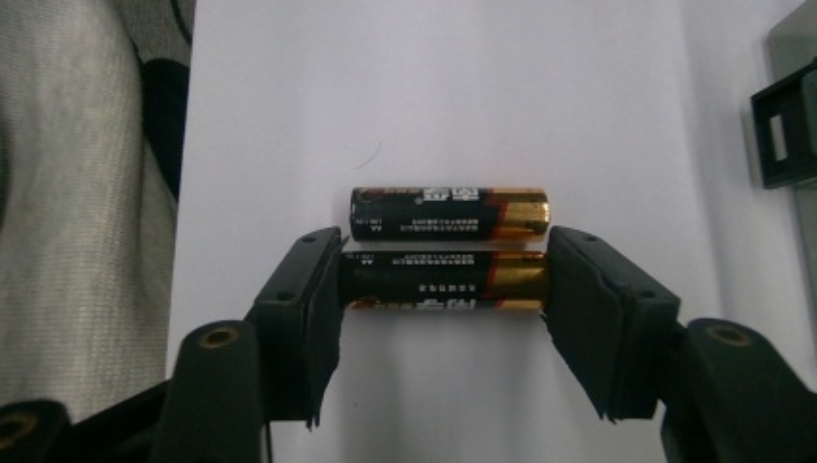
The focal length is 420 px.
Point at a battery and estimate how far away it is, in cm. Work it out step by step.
Location: (395, 215)
Edges: (351, 214), (548, 214)
Apparent span = 548 - 351 = 197 px
Real span ≈ 4.7 cm
Distance = focal length × real span / apparent span = 420 × 4.7 / 197 = 10.0 cm
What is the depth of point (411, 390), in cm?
10.8
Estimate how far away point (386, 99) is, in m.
0.124
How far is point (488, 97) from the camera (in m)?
0.124
